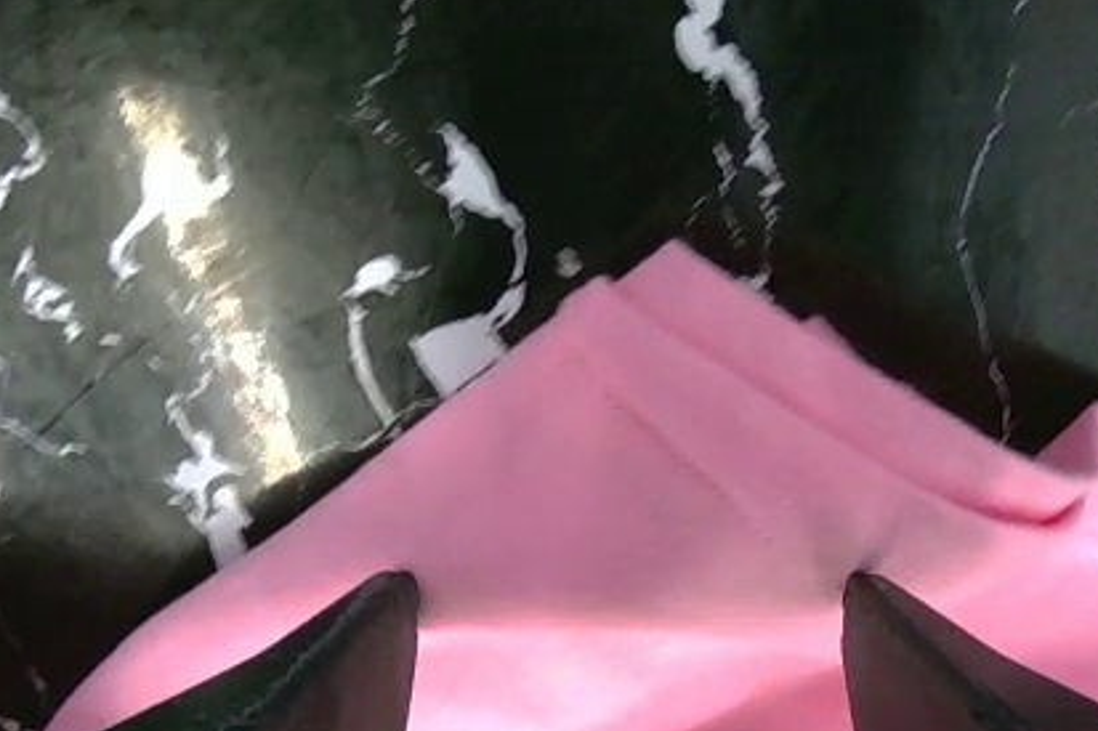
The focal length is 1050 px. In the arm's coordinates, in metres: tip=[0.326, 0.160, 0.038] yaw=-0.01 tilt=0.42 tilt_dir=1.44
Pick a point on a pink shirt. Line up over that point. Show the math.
Pink shirt: pixel (655, 482)
Going straight down, the gripper lands at: (623, 563)
Error right in the image ≈ 0.005 m
Error up in the image ≈ 0.011 m
Image right, in the arm's axes = (cos(yaw), sin(yaw)) = (cos(-0.01), sin(-0.01)) = (1.000, -0.010)
Image up, in the arm's axes = (-sin(yaw), cos(yaw)) = (0.010, 1.000)
Move = error right × image right + error up × image up = 0.005 × (1.000, -0.010) + 0.011 × (0.010, 1.000) = (0.005, 0.011) m
Goal = tip + move = (0.326, 0.160) + (0.005, 0.011) = (0.331, 0.171) m
Length of the move = √(0.005² + 0.011²) = 0.012 m
Lined up before the move (within 0.02 m)? 0.012 < 0.02, so yes
